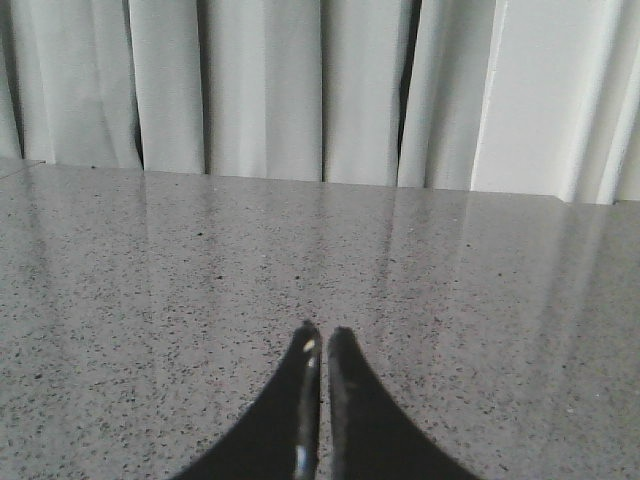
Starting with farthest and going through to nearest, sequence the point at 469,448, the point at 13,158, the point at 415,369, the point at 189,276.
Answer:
the point at 13,158 → the point at 189,276 → the point at 415,369 → the point at 469,448

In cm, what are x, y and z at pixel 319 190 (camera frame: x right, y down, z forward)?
(-0.5, -4.9, 61.4)

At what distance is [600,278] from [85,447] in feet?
1.298

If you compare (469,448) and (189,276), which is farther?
(189,276)

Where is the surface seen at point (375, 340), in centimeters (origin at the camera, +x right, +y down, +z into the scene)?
(3.3, 7.0, 30.9)

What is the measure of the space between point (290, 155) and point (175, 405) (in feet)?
1.430

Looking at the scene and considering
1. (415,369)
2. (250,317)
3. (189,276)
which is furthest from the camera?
(189,276)

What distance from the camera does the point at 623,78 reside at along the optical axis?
0.567 metres

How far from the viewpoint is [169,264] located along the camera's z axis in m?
0.393

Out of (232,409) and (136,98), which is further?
(136,98)

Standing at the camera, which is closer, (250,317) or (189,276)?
(250,317)

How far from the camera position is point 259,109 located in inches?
24.61

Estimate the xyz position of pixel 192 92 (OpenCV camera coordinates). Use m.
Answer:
(-0.167, -0.174, 0.624)

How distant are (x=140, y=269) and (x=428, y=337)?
8.81 inches

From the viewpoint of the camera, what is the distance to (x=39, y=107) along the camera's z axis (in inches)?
25.59

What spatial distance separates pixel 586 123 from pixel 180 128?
19.75 inches

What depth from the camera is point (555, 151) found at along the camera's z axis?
0.619 m

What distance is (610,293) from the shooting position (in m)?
0.391

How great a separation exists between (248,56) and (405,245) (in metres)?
0.318

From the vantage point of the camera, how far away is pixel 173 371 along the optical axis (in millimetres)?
270

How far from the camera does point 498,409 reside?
0.257 m

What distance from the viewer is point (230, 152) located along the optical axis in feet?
2.135

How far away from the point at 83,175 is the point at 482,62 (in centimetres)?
50.7
